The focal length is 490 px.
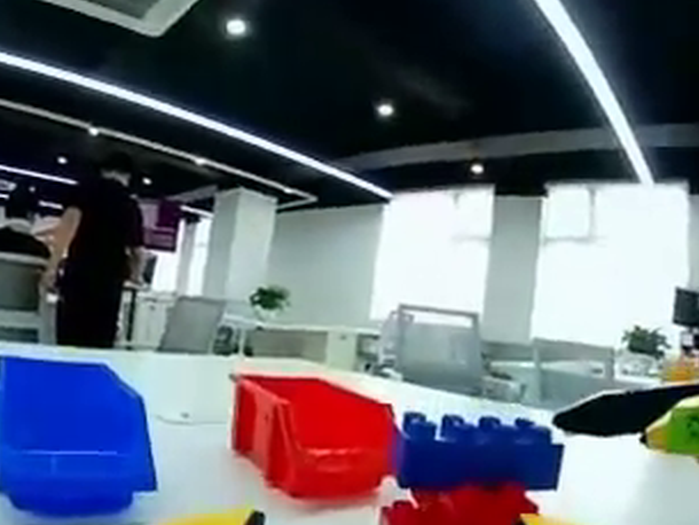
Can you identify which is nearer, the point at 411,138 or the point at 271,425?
the point at 271,425

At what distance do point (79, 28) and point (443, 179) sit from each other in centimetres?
402.9

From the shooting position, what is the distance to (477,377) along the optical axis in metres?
2.22

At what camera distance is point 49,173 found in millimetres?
5197

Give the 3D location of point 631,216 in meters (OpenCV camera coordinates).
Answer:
(2.739, -0.488, 4.144)

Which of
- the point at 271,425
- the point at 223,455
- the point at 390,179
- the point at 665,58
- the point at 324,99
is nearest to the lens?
the point at 271,425

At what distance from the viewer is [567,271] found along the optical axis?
4455 millimetres

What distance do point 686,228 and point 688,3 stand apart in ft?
8.12

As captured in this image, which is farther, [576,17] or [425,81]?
[425,81]

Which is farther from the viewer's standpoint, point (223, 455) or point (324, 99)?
point (324, 99)

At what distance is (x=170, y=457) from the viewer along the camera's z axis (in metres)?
0.41

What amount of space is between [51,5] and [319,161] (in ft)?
10.65

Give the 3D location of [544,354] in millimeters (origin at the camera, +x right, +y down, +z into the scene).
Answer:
(998, 462, 2308)

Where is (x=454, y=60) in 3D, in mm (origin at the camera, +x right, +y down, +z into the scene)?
(755, -1486, 3272)

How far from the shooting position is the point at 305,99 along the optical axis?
13.521 feet

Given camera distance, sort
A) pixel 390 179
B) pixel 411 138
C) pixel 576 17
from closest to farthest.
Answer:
pixel 576 17 < pixel 411 138 < pixel 390 179

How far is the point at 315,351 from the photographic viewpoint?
4390 millimetres

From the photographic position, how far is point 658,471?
482mm

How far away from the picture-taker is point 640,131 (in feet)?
11.25

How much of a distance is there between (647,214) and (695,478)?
4.42 m

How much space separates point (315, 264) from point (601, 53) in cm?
408.4

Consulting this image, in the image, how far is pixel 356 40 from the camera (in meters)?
3.16

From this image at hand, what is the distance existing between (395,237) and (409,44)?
273.2 centimetres
